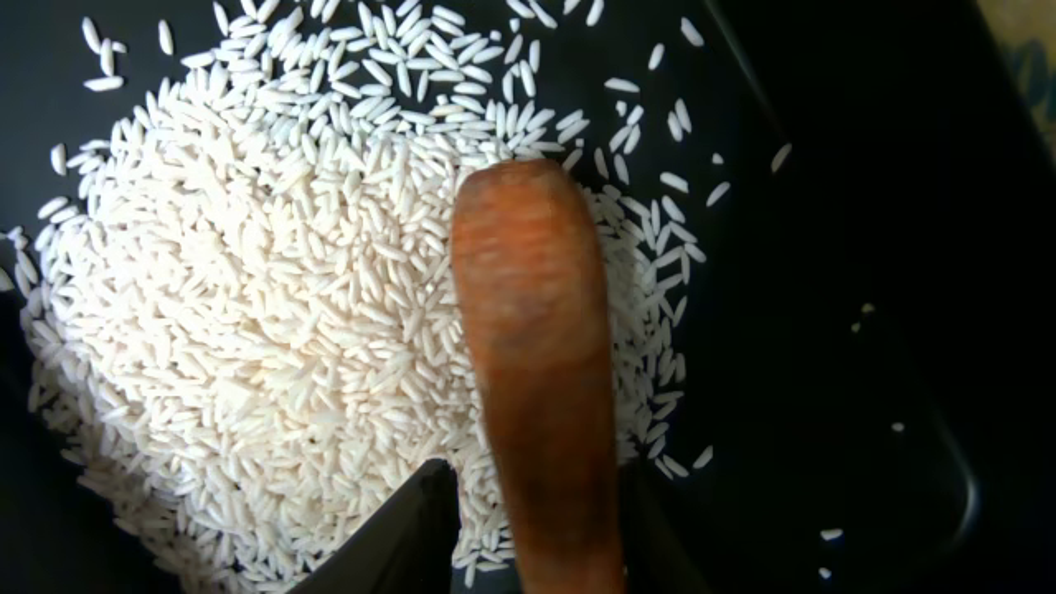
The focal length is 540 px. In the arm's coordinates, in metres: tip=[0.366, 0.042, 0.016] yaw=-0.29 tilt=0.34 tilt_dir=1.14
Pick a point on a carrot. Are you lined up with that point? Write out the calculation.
Carrot: at (525, 253)
Going straight down, the gripper lands at: (526, 487)
Gap right in the picture ≈ -0.001 m
Gap up in the picture ≈ 0.041 m
Picture right, in the arm's axes = (cos(yaw), sin(yaw)) = (cos(-0.29), sin(-0.29)) = (0.958, -0.286)
Picture up, in the arm's axes = (-sin(yaw), cos(yaw)) = (0.286, 0.958)
Move = gap right × picture right + gap up × picture up = -0.001 × (0.958, -0.286) + 0.041 × (0.286, 0.958) = (0.011, 0.040) m
New position = tip + move = (0.366, 0.042) + (0.011, 0.040) = (0.377, 0.082) m
Distance to move = √(0.011² + 0.040²) = 0.041 m
Lined up (within 0.02 m)? 0.041 ≥ 0.02, so no
